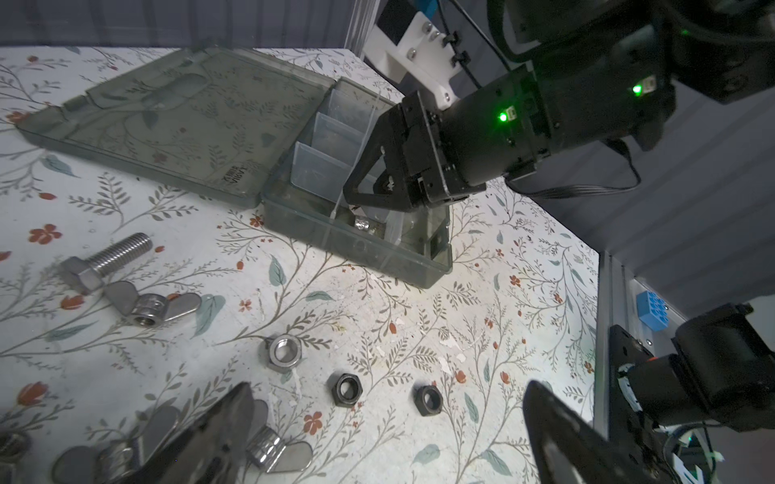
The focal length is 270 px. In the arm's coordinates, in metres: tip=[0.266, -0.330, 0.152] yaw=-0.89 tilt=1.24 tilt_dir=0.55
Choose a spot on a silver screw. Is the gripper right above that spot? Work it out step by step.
Silver screw: pixel (105, 259)
Going straight down, the gripper lands at: (314, 457)
Error right in the image ≈ -0.170 m
Error up in the image ≈ 0.099 m
Image right, in the arm's axes = (cos(yaw), sin(yaw)) = (cos(-0.89), sin(-0.89)) = (0.629, -0.777)
Image up, in the arm's axes = (-sin(yaw), cos(yaw)) = (0.777, 0.629)
Move = error right × image right + error up × image up = -0.170 × (0.629, -0.777) + 0.099 × (0.777, 0.629) = (-0.030, 0.194) m
Target = tip + move = (0.266, -0.330) + (-0.030, 0.194) = (0.236, -0.136) m
Length of the move = √((-0.030)² + 0.194²) = 0.196 m
Lined up (within 0.02 m)? 0.196 ≥ 0.02, so no
